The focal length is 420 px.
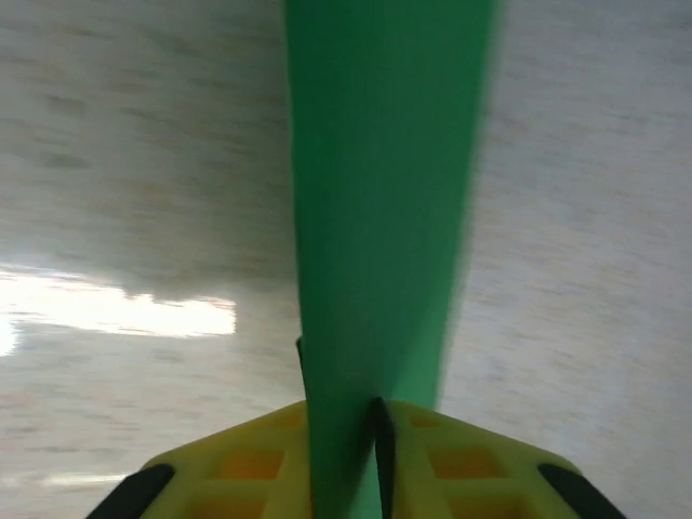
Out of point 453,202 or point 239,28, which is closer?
point 239,28

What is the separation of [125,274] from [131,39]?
55 millimetres

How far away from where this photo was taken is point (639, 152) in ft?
0.513

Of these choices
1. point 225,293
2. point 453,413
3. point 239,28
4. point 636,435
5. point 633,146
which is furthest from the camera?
point 636,435

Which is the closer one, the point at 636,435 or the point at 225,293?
the point at 225,293

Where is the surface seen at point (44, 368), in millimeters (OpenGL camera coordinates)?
(-79, -27, -109)

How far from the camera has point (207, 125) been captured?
0.101m

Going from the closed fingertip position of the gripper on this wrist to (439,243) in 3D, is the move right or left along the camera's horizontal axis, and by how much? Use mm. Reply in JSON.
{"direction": "right", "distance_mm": 29}

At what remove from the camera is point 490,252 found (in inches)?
5.87

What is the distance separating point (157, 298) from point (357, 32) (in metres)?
0.086

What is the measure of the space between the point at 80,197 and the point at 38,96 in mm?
22

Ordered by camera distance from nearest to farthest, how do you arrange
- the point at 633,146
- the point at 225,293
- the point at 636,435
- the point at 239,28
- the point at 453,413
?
the point at 239,28 → the point at 225,293 → the point at 633,146 → the point at 453,413 → the point at 636,435

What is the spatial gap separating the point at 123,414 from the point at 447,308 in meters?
0.109

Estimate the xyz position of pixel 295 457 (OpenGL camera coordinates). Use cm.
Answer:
(-0.8, -3.0, -6.5)

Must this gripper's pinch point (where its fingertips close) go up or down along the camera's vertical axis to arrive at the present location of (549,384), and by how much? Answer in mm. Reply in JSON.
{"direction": "down", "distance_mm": 21}

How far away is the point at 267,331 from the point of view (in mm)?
129

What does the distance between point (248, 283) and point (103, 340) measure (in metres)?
0.041

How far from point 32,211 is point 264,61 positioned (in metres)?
0.063

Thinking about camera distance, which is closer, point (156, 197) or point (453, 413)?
point (156, 197)

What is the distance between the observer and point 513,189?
0.465ft

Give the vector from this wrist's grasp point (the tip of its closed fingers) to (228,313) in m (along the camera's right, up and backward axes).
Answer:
(-0.036, 0.020, -0.029)

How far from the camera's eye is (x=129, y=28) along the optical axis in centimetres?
8.8

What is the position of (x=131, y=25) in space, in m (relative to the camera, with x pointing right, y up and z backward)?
(-0.046, 0.050, -0.088)

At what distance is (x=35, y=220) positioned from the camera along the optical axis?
0.096 m

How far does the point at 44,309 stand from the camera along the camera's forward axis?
10.4 centimetres

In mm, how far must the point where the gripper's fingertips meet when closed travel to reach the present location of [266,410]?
58

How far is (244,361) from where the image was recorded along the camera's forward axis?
0.429 ft
